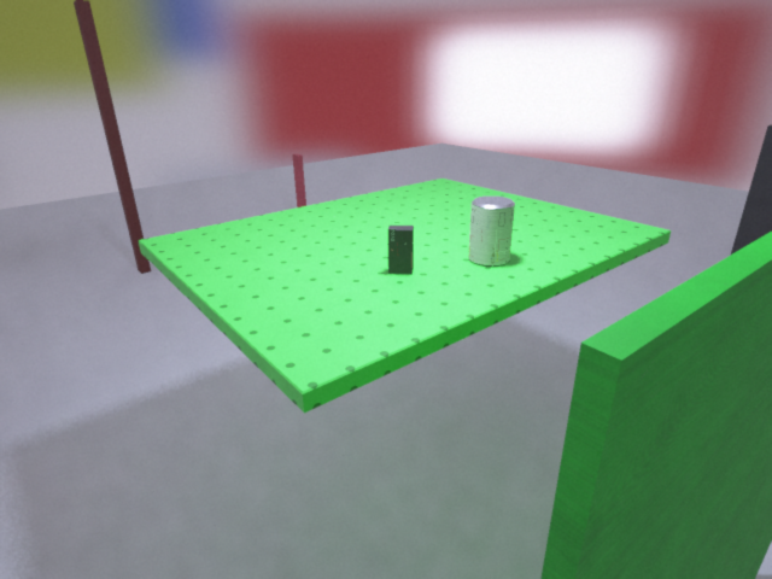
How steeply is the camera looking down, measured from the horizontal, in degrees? 25
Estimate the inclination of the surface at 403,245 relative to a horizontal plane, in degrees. 90
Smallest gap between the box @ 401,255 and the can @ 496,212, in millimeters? 107
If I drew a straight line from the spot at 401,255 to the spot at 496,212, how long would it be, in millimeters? 173
